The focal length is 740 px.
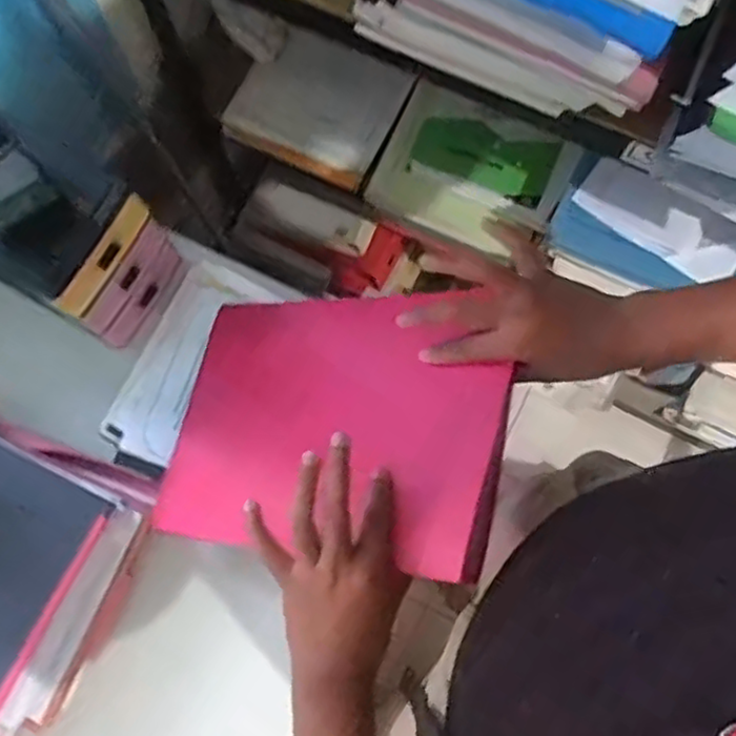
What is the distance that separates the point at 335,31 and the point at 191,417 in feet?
1.424

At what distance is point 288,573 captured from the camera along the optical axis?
546mm

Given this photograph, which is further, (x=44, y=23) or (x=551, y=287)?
(x=44, y=23)

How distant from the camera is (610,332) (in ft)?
1.838

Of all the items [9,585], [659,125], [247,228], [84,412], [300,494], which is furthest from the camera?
[247,228]

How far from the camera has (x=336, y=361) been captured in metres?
0.645

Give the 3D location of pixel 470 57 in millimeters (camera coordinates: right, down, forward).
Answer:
(93, -281, 667)

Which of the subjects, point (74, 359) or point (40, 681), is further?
point (74, 359)

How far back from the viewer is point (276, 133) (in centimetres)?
106.3

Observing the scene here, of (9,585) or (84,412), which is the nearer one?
(9,585)

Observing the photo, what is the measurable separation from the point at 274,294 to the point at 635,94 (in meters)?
0.416

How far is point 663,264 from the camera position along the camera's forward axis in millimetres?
900

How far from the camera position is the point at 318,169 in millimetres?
1061

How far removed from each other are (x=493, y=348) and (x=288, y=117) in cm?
61.7

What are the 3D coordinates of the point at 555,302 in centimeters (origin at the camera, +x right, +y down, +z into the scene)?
(14.5, -5.1, 56.9)

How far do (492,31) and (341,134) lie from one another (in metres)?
0.423

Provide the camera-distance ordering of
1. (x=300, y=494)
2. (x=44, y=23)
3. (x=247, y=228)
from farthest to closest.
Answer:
(x=247, y=228)
(x=44, y=23)
(x=300, y=494)

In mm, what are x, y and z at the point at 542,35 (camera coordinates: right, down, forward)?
(145, -278, 615)

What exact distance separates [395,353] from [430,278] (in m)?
0.870

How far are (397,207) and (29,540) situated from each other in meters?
0.626

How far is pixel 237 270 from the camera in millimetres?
833

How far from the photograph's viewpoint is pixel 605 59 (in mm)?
617

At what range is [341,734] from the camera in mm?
466
